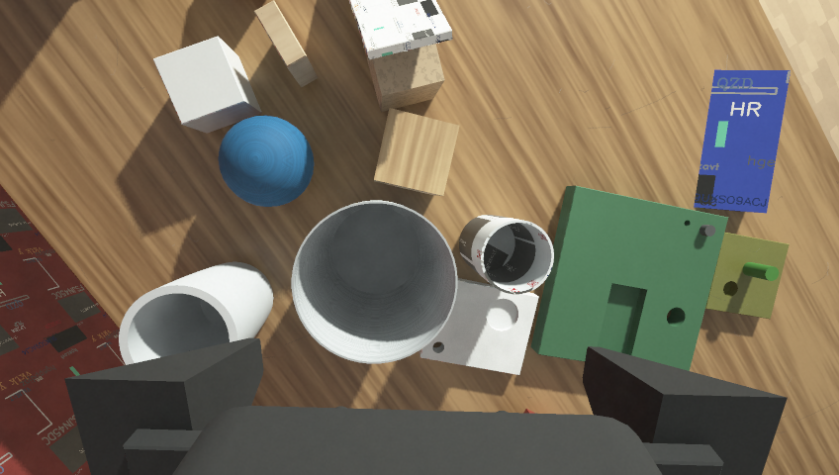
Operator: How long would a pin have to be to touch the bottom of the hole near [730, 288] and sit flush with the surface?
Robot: About 1 cm.
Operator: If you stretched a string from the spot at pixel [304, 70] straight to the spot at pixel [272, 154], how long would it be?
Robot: About 7 cm.
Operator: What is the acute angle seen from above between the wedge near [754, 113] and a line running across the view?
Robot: About 85°.
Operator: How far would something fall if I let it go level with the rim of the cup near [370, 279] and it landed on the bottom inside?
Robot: About 14 cm.
